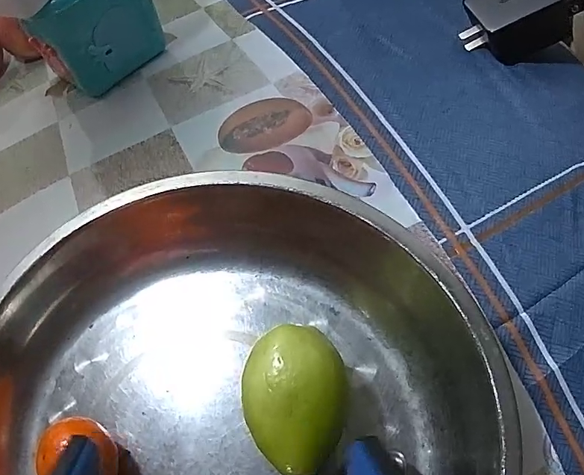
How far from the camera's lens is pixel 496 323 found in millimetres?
186

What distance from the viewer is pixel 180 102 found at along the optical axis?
271mm

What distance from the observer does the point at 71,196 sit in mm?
239

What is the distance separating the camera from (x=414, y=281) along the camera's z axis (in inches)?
6.70

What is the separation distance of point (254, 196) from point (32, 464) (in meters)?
0.157

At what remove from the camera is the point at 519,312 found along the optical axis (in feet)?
0.619

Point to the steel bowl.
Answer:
(470, 290)

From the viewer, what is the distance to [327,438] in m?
0.141

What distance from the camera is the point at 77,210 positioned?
0.233 m

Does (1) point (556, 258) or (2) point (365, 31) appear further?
(2) point (365, 31)

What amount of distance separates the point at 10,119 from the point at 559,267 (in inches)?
14.28

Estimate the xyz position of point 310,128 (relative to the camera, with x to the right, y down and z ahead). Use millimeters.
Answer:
(11, -60, 247)

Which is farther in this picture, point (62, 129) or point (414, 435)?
point (62, 129)

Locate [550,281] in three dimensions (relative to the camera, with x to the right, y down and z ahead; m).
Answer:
(0.125, 0.015, 0.195)

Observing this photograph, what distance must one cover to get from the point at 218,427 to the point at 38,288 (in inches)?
4.06

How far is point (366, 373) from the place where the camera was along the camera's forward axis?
0.179 meters

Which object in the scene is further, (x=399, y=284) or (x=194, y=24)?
(x=194, y=24)

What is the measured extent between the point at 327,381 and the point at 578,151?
21.2 centimetres
